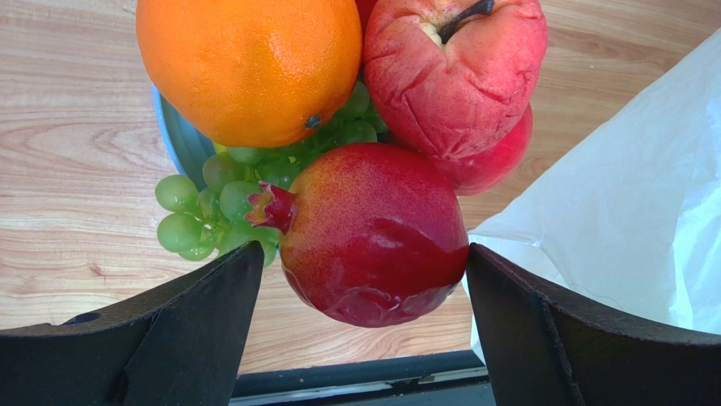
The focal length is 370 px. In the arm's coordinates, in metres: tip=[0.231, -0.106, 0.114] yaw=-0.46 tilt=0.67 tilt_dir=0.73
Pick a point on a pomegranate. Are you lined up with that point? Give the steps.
Pomegranate: at (373, 232)
Going straight down, the gripper lands at: (363, 253)
Gap right in the picture: about -0.006 m, after correcting for the viewing angle (in raw pixels, the point is right of the landing spot)
Gap up in the picture: about 0.018 m
Picture right, in the arm's axes = (cos(yaw), sin(yaw)) = (cos(-0.46), sin(-0.46)) = (0.896, -0.444)
Picture up, in the arm's axes = (-sin(yaw), cos(yaw)) = (0.444, 0.896)
Move = gap right * picture right + gap up * picture up = -0.006 * (0.896, -0.444) + 0.018 * (0.444, 0.896) = (0.003, 0.019) m
Goal = tip + move = (0.231, -0.106) + (0.003, 0.019) = (0.234, -0.087) m
Length of the move = sqrt(0.003^2 + 0.019^2) = 0.019 m
Lined up (within 0.02 m)? 0.019 < 0.02, so yes
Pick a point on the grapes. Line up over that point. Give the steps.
Grapes: at (199, 211)
Going straight down, the gripper lands at: (363, 253)
Gap right in the picture: about -0.067 m
Gap up in the picture: about 0.010 m
Picture right, in the arm's axes = (cos(yaw), sin(yaw)) = (cos(-0.46), sin(-0.46)) = (0.896, -0.444)
Picture up, in the arm's axes = (-sin(yaw), cos(yaw)) = (0.444, 0.896)
Move = gap right * picture right + gap up * picture up = -0.067 * (0.896, -0.444) + 0.010 * (0.444, 0.896) = (-0.056, 0.039) m
Goal = tip + move = (0.231, -0.106) + (-0.056, 0.039) = (0.175, -0.067) m
Length of the move = sqrt((-0.056)^2 + 0.039^2) = 0.068 m
Lined up already (within 0.02 m)? 0.068 >= 0.02, so no
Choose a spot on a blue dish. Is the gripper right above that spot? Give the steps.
Blue dish: at (174, 136)
Going straight down, the gripper lands at: (363, 253)
Gap right in the picture: about -0.080 m
Gap up in the picture: about 0.043 m
Picture right, in the arm's axes = (cos(yaw), sin(yaw)) = (cos(-0.46), sin(-0.46)) = (0.896, -0.444)
Picture up, in the arm's axes = (-sin(yaw), cos(yaw)) = (0.444, 0.896)
Move = gap right * picture right + gap up * picture up = -0.080 * (0.896, -0.444) + 0.043 * (0.444, 0.896) = (-0.053, 0.074) m
Goal = tip + move = (0.231, -0.106) + (-0.053, 0.074) = (0.178, -0.032) m
Length of the move = sqrt((-0.053)^2 + 0.074^2) = 0.091 m
Lined up (within 0.02 m)? 0.091 >= 0.02, so no
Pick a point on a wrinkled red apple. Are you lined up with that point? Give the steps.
Wrinkled red apple: at (457, 76)
Going straight down, the gripper lands at: (363, 253)
Gap right in the picture: about 0.019 m
Gap up in the picture: about 0.067 m
Picture right, in the arm's axes = (cos(yaw), sin(yaw)) = (cos(-0.46), sin(-0.46)) = (0.896, -0.444)
Picture up, in the arm's axes = (-sin(yaw), cos(yaw)) = (0.444, 0.896)
Move = gap right * picture right + gap up * picture up = 0.019 * (0.896, -0.444) + 0.067 * (0.444, 0.896) = (0.047, 0.052) m
Goal = tip + move = (0.231, -0.106) + (0.047, 0.052) = (0.278, -0.054) m
Length of the move = sqrt(0.047^2 + 0.052^2) = 0.070 m
Lined up (within 0.02 m)? 0.070 >= 0.02, so no
